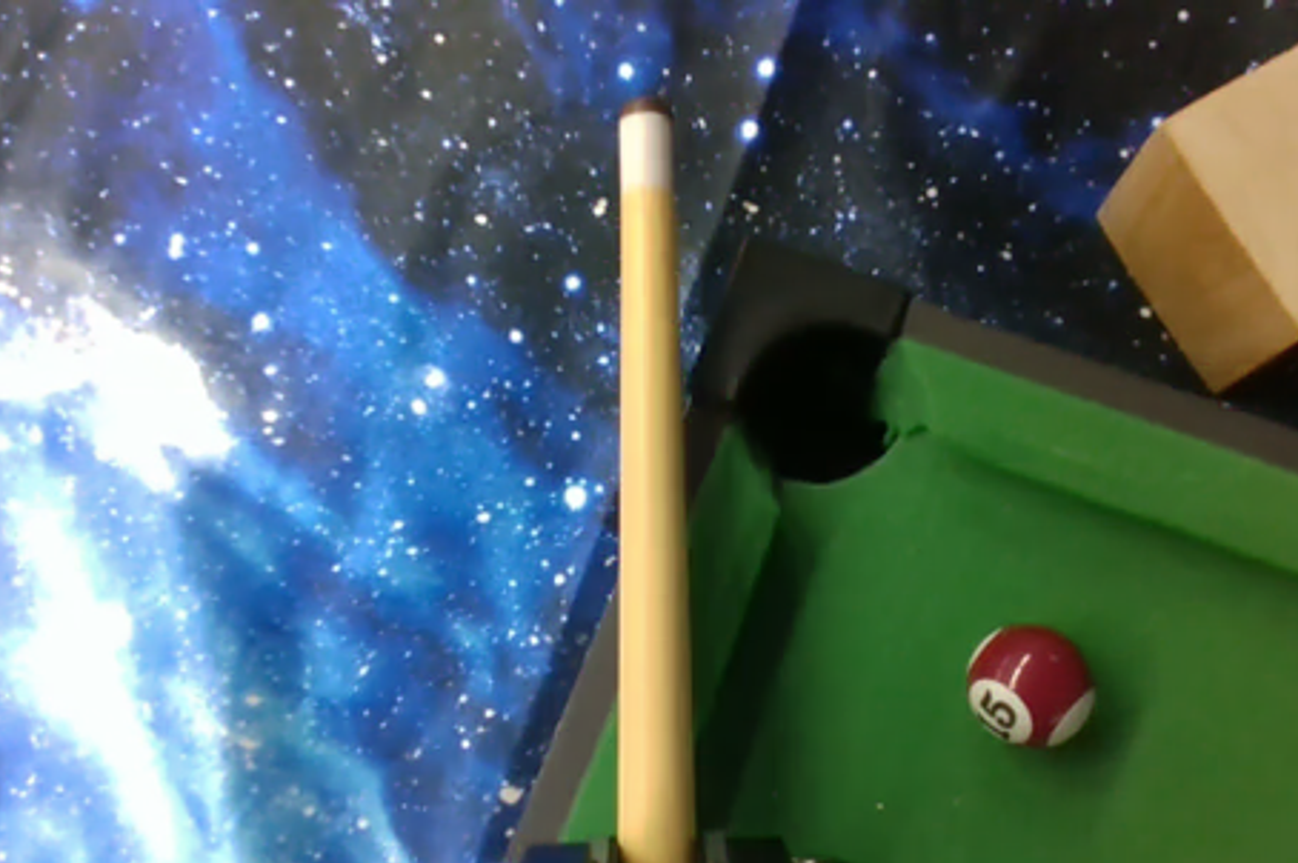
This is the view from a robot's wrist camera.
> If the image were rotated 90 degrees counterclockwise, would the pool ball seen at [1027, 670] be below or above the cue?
above
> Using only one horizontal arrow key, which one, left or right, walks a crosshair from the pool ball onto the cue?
left
